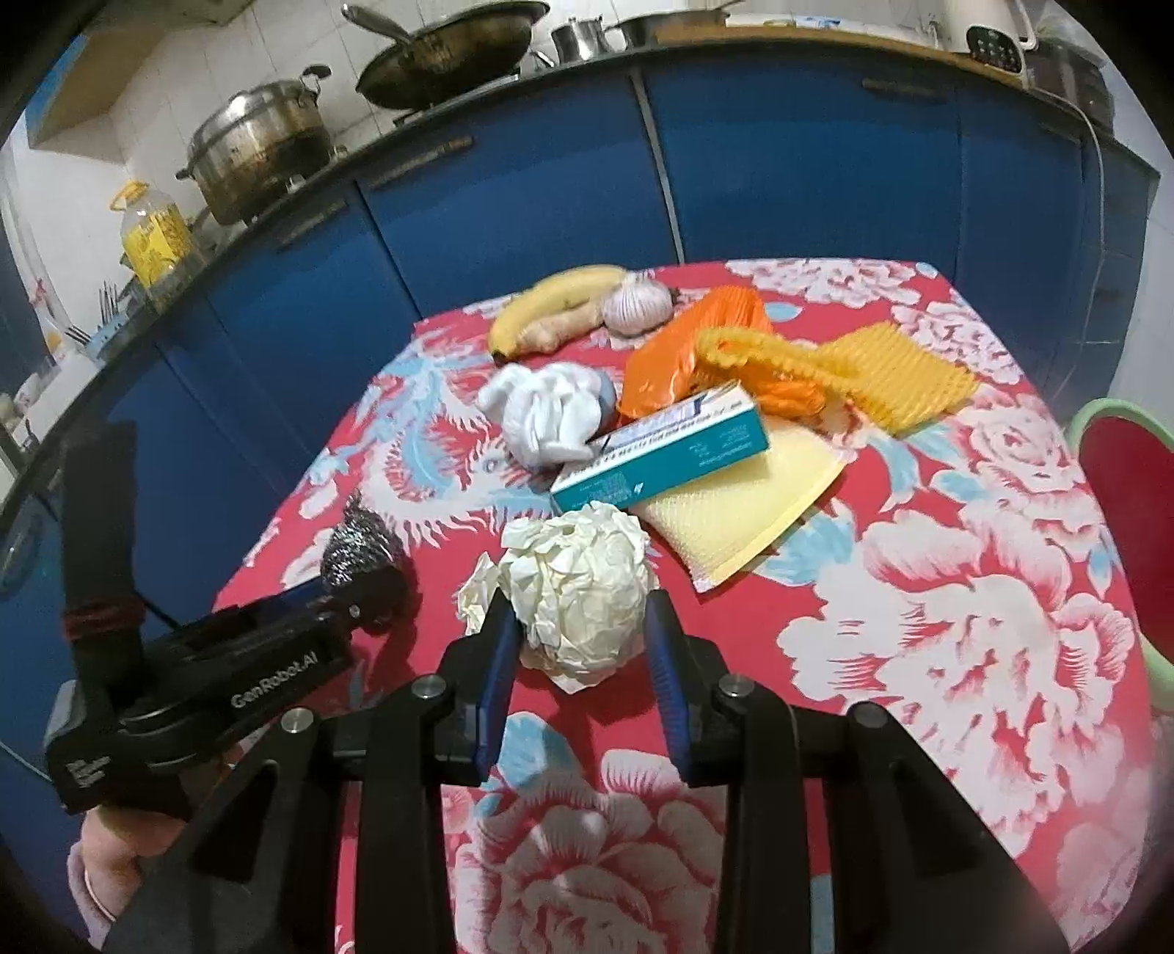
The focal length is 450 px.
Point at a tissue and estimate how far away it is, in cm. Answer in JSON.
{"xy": [577, 577], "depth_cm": 10.8}
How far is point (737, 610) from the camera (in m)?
0.16
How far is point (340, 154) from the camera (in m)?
0.48
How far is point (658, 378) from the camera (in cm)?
23.7
